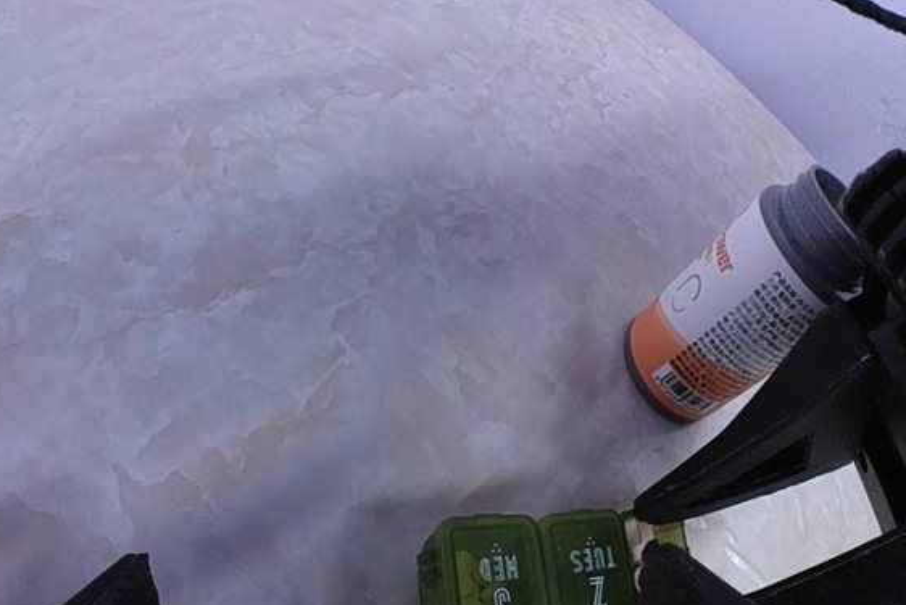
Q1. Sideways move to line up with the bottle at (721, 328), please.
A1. Right: 11.1 cm.

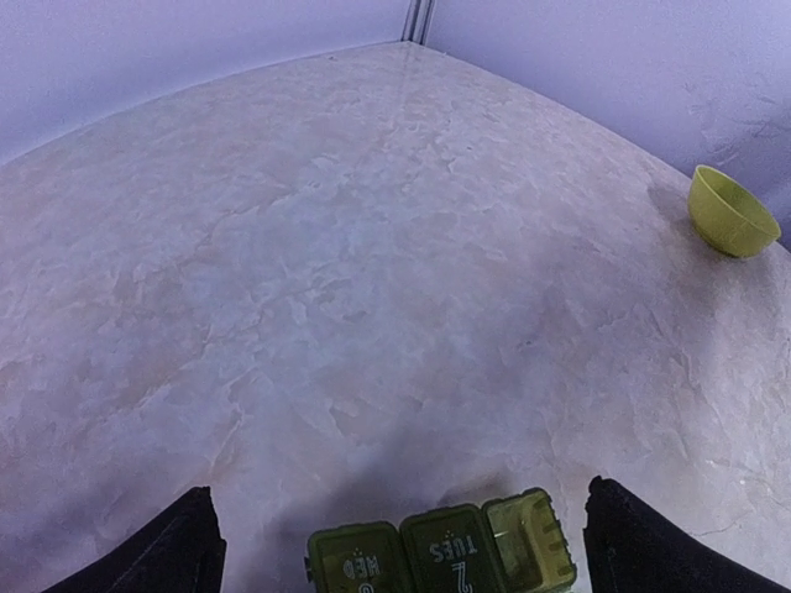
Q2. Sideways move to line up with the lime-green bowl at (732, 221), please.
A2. Right: 30.4 cm.

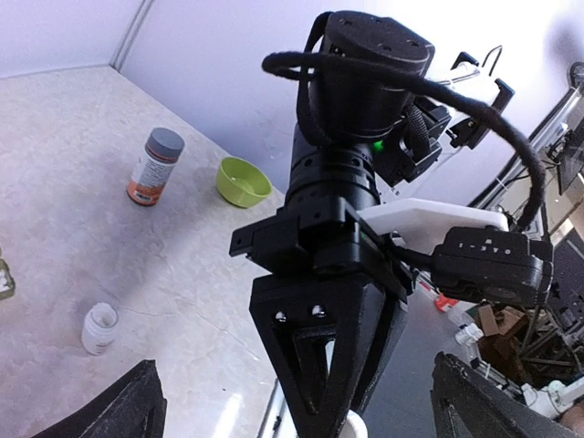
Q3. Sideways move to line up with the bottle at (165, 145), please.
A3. Left: 16.5 cm.

